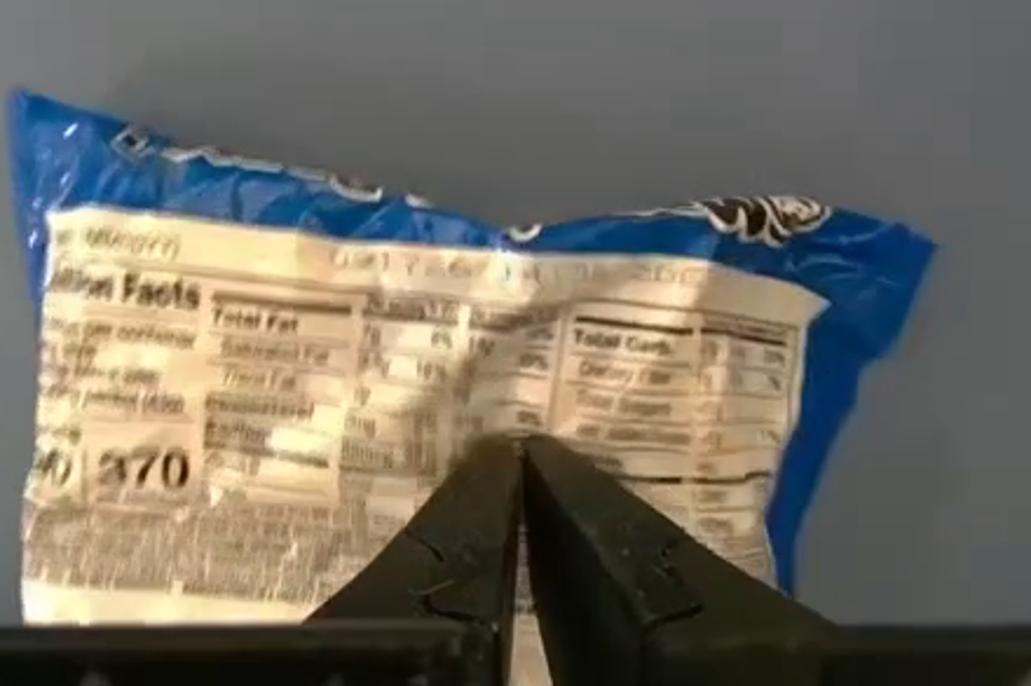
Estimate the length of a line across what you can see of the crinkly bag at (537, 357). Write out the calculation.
True size ≈ 12.2 cm
Endpoints: (41, 357), (875, 357)
Size in the image = 875 - 41 = 834 px
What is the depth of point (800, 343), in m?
0.112
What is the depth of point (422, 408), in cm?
10.3
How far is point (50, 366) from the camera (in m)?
0.101
